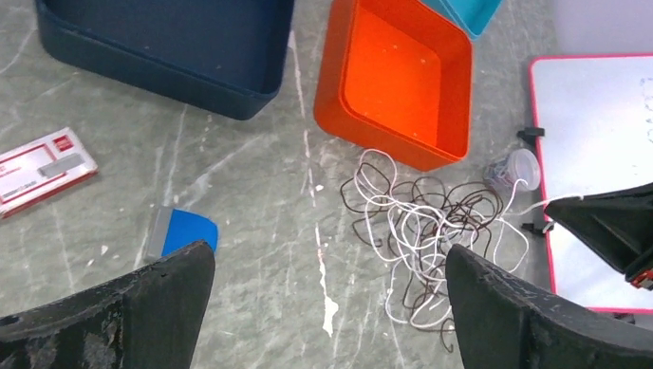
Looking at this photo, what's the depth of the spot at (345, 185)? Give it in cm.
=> 45.4
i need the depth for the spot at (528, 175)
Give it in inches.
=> 21.8
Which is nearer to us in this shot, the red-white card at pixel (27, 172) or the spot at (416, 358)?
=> red-white card at pixel (27, 172)
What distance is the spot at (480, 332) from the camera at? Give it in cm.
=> 10.6
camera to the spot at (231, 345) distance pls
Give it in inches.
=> 14.0
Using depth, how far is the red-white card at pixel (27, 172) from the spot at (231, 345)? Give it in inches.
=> 8.1
